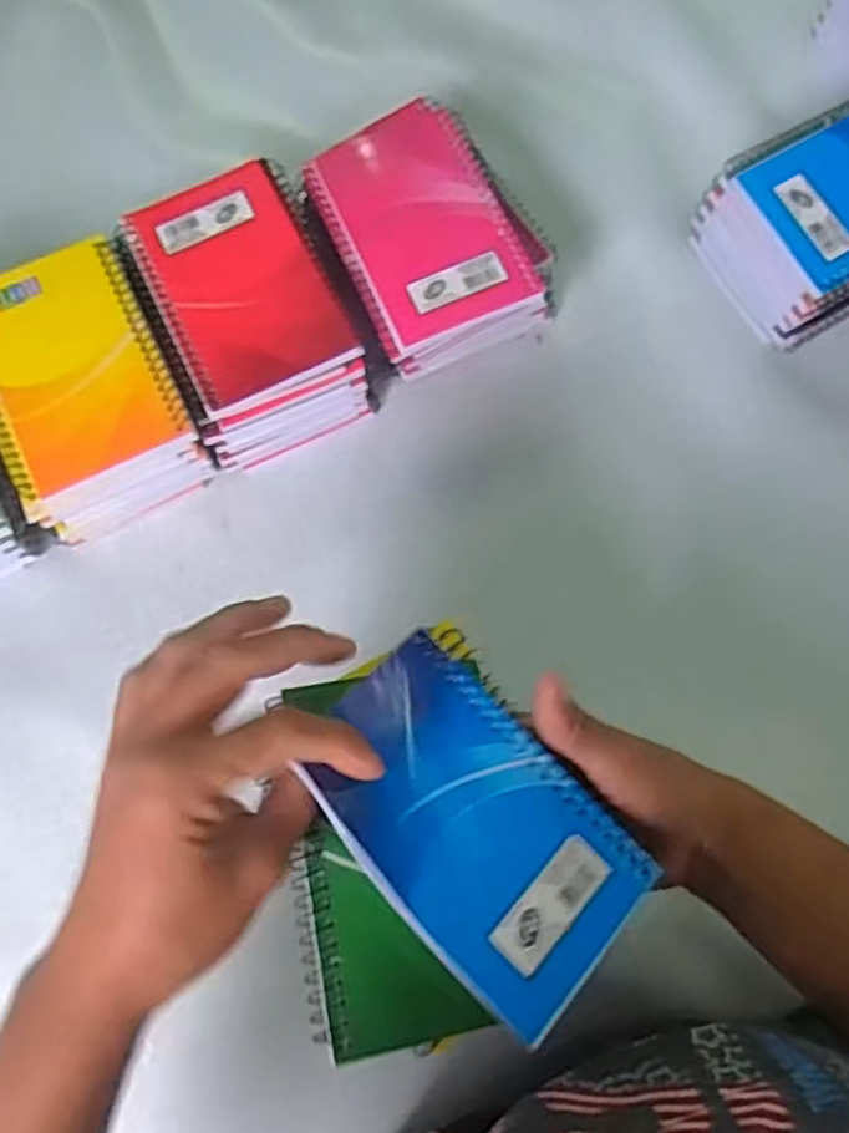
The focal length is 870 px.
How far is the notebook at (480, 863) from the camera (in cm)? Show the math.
Edges: (347, 681), (597, 967)
True span ~ 13.9 cm
Apparent span = sqrt((597 - 347)**2 + (967 - 681)**2) = 380 px
Distance = focal length * true span / apparent span = 870 * 13.9 / 380 = 31.8 cm
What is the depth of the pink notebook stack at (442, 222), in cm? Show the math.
Edges: (377, 119), (489, 346)
True span ~ 14.3 cm
Apparent span = sqrt((489 - 377)**2 + (346 - 119)**2) = 253 px
Distance = focal length * true span / apparent span = 870 * 14.3 / 253 = 49.2 cm
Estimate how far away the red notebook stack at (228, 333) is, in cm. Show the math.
Edges: (188, 189), (307, 443)
True span ~ 15.5 cm
Apparent span = sqrt((307 - 188)**2 + (443 - 189)**2) = 280 px
Distance = focal length * true span / apparent span = 870 * 15.5 / 280 = 48.2 cm
